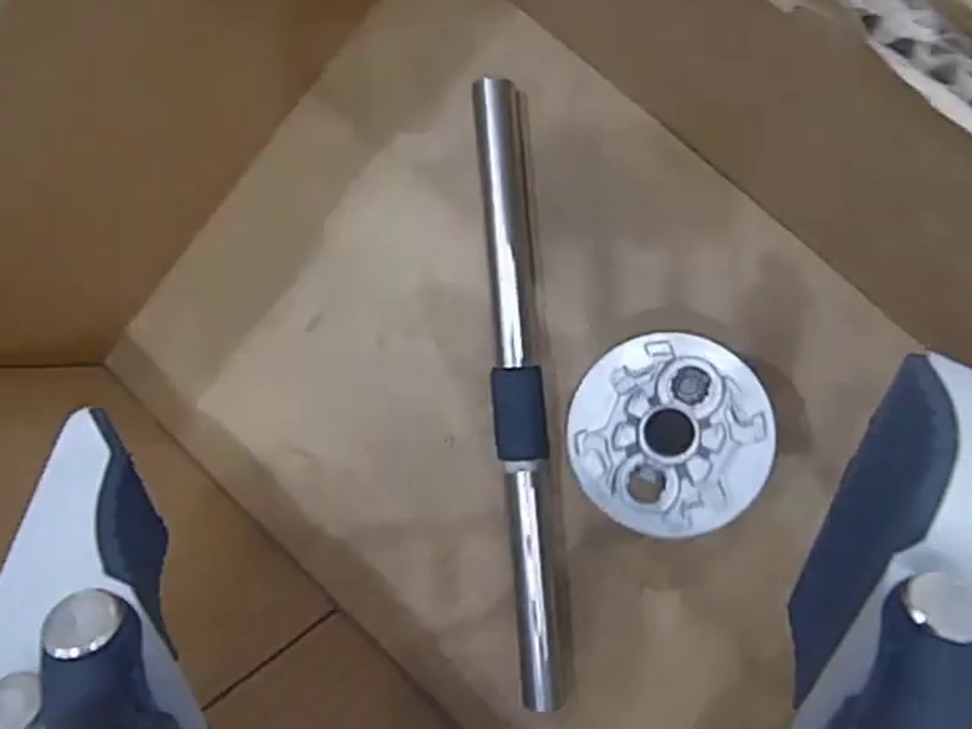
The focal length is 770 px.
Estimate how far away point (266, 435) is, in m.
0.302
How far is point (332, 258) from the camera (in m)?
0.298
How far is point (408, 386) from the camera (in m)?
0.292
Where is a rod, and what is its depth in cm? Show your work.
Location: (498, 108)
Opposite edges: (491, 78), (546, 710)
Size in pixels = sqrt((546 - 491)^2 + (710 - 78)^2) = 634 px
Actual size ≈ 22.5 cm
Distance = focal length * actual size / size in pixels = 770 * 22.5 / 634 = 27.3 cm
